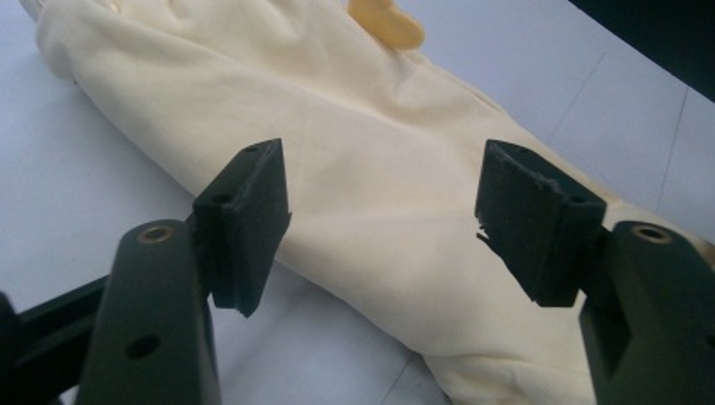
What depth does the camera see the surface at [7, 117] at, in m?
0.150 m.
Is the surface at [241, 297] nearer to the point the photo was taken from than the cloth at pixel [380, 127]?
Yes.
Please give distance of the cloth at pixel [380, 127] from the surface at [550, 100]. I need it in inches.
7.6 in.
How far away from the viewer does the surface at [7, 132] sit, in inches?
5.8 in.
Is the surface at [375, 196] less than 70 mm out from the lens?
No.
